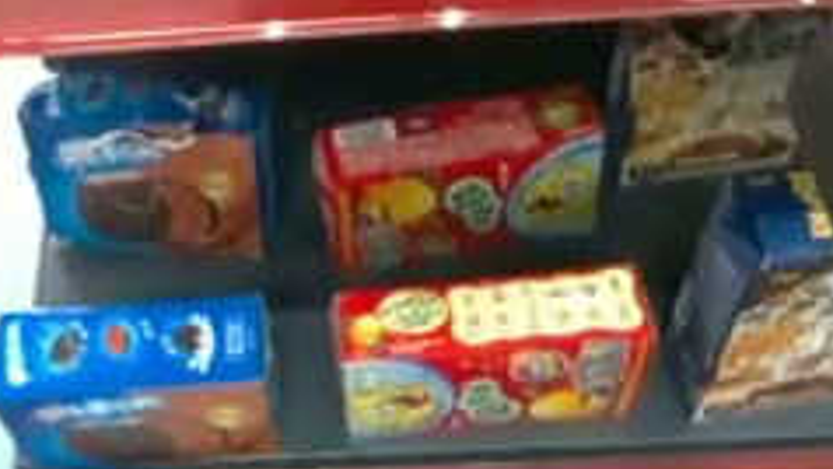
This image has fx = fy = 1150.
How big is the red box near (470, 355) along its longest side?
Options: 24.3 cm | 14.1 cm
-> 14.1 cm
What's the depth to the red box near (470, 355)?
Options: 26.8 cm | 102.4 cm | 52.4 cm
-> 52.4 cm
